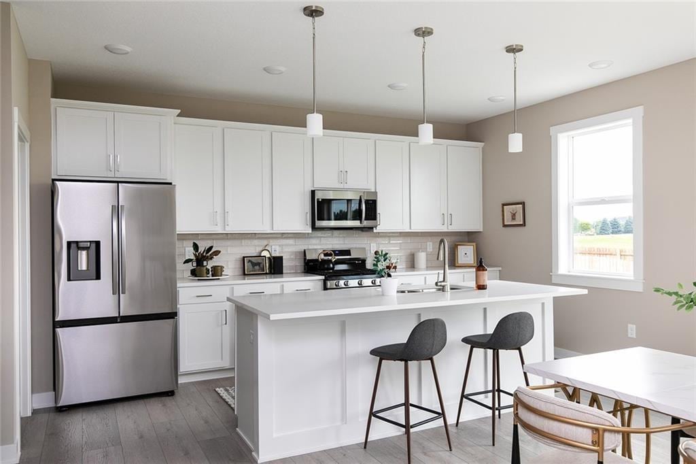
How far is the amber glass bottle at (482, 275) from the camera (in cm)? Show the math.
Endpoints: (481, 257), (481, 290)
True size ≈ 23.3 cm
Size in pixels = 290 - 257 = 33 px
Focal length ≈ 530 px
Distance = focal length × true size / size in pixels = 530 × 23.3 / 33 = 374.2 cm
